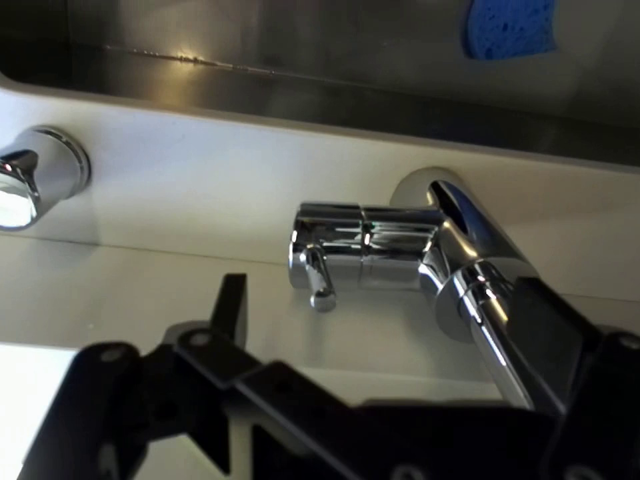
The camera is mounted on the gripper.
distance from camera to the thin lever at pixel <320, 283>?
About 25.6 cm.
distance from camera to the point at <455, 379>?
About 28.0 cm.
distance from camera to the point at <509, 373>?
About 19.9 cm.
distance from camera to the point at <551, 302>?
About 14.3 cm.
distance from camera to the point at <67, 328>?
About 25.4 cm.
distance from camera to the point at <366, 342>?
About 29.2 cm.
